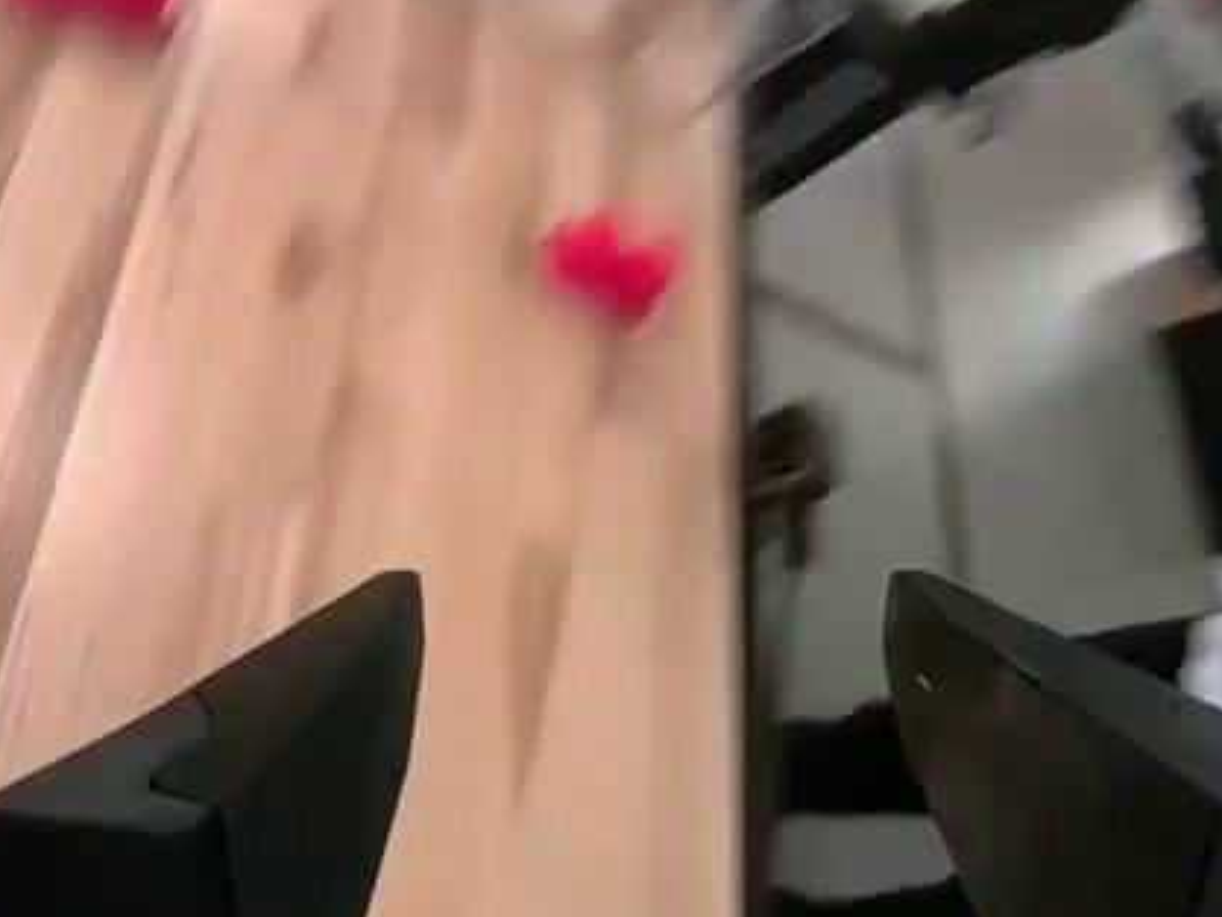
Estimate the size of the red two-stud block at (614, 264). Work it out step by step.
True size ≈ 6.3 cm
Opposite edges: (553, 234), (663, 289)
Size in the image = √((663 - 553)² + (289 - 234)²) = 123 px
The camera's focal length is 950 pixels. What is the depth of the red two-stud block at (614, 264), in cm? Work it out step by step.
Depth = focal length · true size / size in the image = 950 · 6.3 / 123 = 48.7 cm
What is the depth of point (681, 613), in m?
0.475
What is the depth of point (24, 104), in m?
0.356
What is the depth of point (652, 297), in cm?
49.7
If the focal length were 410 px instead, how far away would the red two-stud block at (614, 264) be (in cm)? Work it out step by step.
Depth = focal length · true size / size in the image = 410 · 6.3 / 123 = 21.0 cm
